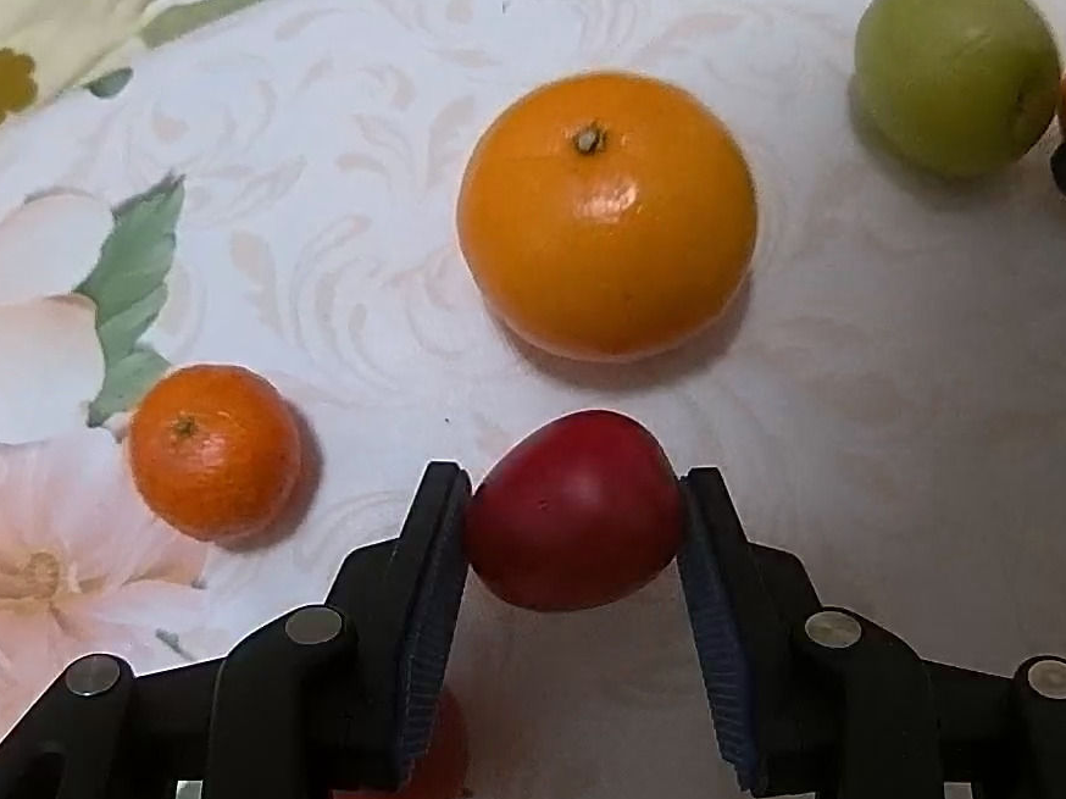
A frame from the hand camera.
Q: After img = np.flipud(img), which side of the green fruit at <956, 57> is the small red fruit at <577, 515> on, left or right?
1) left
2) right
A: 1
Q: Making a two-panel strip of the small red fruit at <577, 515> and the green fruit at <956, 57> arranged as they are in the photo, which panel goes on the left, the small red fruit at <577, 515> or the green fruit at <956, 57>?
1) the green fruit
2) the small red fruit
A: 2
